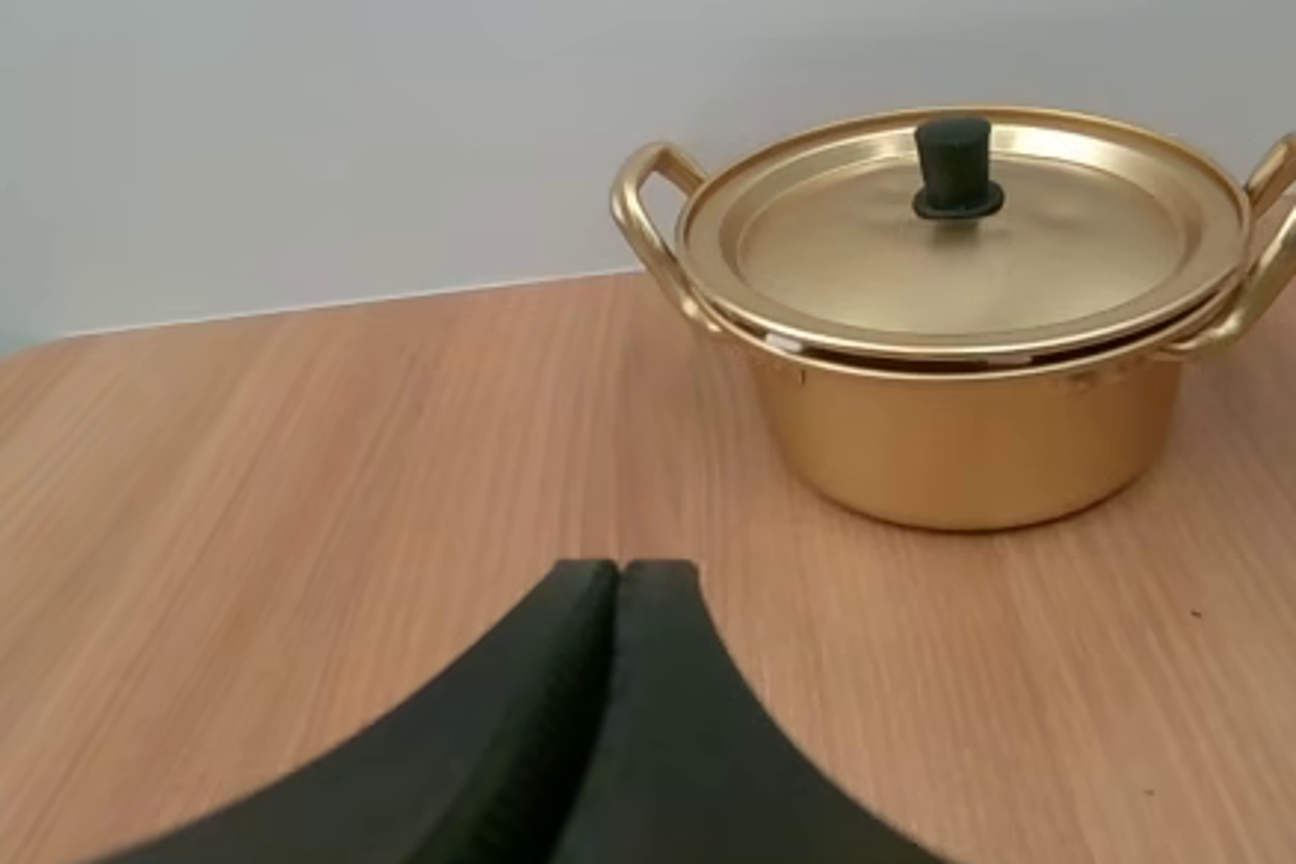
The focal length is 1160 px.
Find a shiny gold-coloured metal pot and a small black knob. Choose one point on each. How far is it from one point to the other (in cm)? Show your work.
Shiny gold-coloured metal pot: pixel (966, 439), depth ~ 30.2 cm
Small black knob: pixel (957, 170), depth ~ 33.1 cm
Gap in the image plane ~ 7.4 cm
Depth gap = 33.1 - 30.2 = 2.9 cm
Total distance = sqrt(gap in the image plane**2 + depth gap**2) = sqrt(7.4**2 + 2.9**2) = 7.9 cm
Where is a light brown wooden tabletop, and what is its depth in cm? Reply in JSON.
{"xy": [226, 501], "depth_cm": 38.7}
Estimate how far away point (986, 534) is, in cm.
33.0
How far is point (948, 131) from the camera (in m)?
0.333
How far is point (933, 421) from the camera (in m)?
0.300
